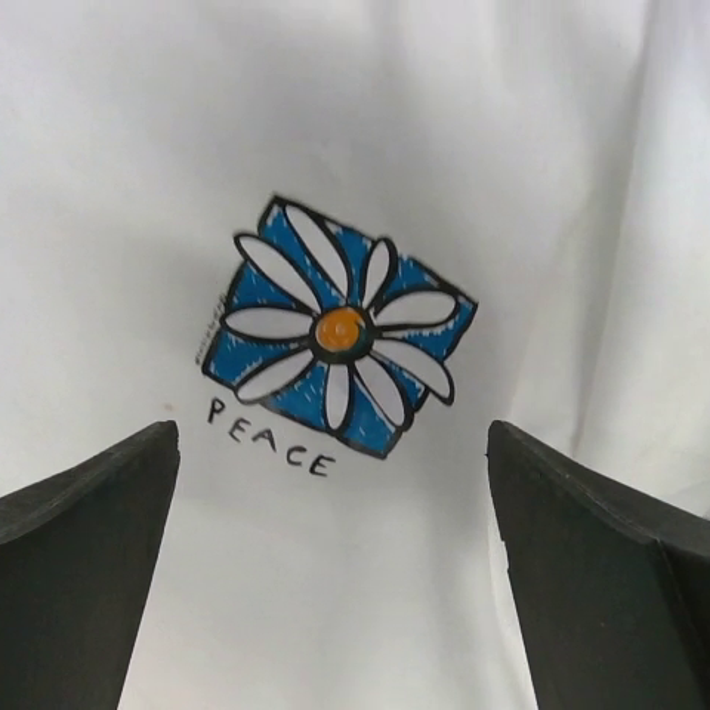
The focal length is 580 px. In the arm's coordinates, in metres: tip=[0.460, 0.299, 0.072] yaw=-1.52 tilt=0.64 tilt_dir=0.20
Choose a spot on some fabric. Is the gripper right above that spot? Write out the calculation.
Fabric: pixel (583, 170)
Spot straight below the gripper: (350, 382)
Gap right in the image ≈ 0.069 m
Gap up in the image ≈ 0.068 m
Image right, in the arm's axes = (cos(yaw), sin(yaw)) = (cos(-1.52), sin(-1.52)) = (0.051, -0.999)
Image up, in the arm's axes = (-sin(yaw), cos(yaw)) = (0.999, 0.051)
Move = gap right · image right + gap up · image up = 0.069 · (0.051, -0.999) + 0.068 · (0.999, 0.051) = (0.071, -0.065) m
Goal = tip + move = (0.460, 0.299) + (0.071, -0.065) = (0.531, 0.234) m
Distance to move = √(0.071² + (-0.065)²) = 0.096 m
Lined up (within 0.02 m)? 0.096 ≥ 0.02, so no
